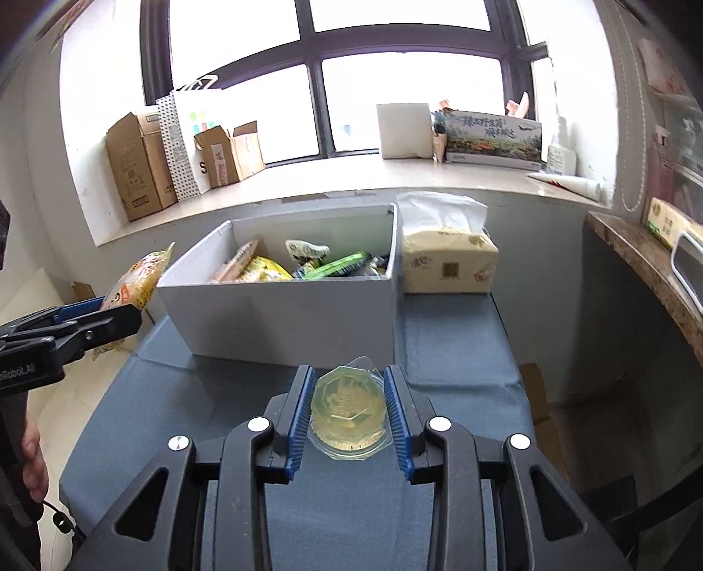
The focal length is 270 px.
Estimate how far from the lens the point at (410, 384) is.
~26.9 cm.
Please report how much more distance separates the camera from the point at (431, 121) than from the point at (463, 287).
~24.7 cm.
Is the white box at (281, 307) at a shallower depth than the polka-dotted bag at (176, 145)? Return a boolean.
True
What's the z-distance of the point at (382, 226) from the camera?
~39.2 cm.
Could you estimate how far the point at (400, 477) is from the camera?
~19.4 cm.
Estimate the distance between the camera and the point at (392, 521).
~16.2 cm.
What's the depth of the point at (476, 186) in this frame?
~41.6 cm.
